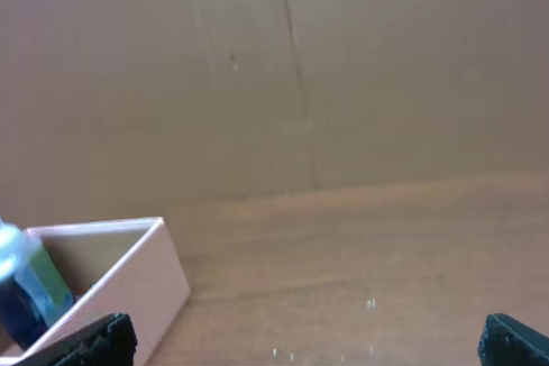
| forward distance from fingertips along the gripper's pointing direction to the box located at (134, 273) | 21 cm |
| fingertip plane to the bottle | 22 cm |
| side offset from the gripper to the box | left 16 cm |
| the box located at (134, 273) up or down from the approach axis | down |
